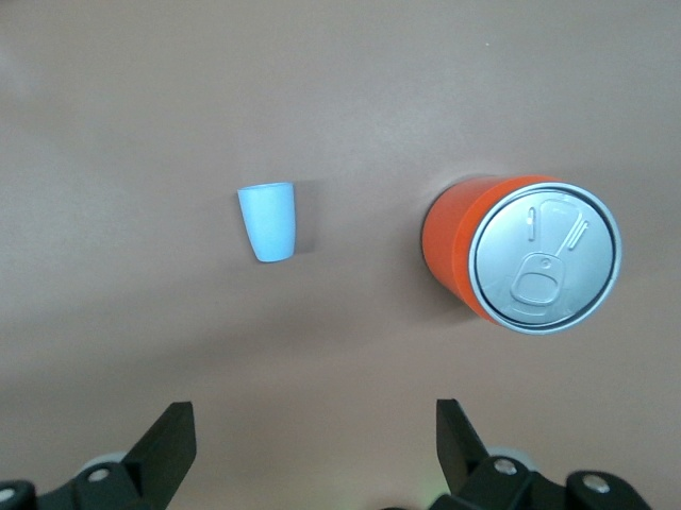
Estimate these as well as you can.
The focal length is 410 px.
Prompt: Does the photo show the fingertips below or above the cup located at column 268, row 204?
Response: below

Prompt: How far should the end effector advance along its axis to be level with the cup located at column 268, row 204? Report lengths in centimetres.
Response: 40.9

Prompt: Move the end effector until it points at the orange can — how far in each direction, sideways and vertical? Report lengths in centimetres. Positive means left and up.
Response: -21.0, 3.8

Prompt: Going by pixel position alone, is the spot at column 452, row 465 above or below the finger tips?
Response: below

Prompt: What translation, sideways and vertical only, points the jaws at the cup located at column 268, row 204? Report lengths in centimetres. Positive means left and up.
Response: 8.6, 8.4

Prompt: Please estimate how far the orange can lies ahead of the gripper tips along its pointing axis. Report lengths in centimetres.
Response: 28.2

